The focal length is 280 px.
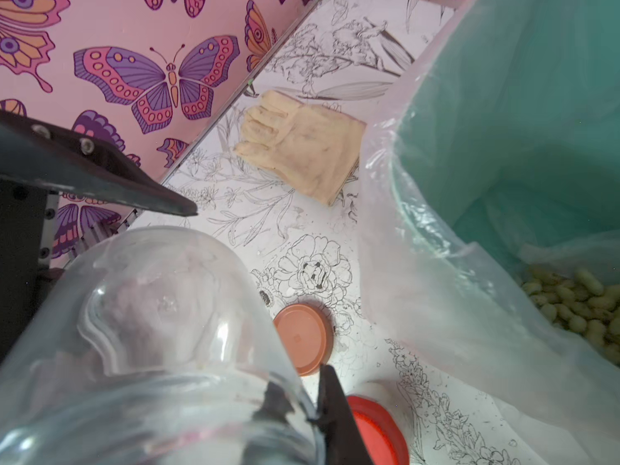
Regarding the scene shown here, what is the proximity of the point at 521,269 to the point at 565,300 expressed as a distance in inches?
1.64

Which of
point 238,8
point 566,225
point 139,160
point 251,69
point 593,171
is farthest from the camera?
point 251,69

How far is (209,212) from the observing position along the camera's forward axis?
0.496 metres

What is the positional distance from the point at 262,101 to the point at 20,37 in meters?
0.347

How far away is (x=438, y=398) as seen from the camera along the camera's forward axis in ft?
1.012

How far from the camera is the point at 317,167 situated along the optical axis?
43.6 cm

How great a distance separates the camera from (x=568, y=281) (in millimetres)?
281

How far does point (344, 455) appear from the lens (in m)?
0.062

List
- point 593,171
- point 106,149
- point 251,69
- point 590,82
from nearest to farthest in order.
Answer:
point 106,149, point 590,82, point 593,171, point 251,69

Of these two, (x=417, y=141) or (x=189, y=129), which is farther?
(x=189, y=129)

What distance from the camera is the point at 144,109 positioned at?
1.734 ft

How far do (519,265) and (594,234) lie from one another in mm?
65

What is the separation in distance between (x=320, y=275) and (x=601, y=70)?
0.312 meters

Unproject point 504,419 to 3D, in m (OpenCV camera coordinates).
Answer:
(0.190, 0.171, 0.286)

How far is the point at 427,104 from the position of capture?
0.132 meters

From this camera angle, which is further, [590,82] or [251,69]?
[251,69]

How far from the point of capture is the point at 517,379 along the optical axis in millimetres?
92

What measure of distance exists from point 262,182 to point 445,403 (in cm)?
37.5

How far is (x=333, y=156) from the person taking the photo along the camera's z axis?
43.3cm

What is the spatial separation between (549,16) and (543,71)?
0.138 ft

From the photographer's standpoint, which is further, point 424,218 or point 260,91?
point 260,91

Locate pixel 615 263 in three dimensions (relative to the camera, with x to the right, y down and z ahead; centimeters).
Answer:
(27.2, 2.5, 26.0)

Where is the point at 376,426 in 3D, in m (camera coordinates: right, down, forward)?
(0.047, 0.130, 0.207)
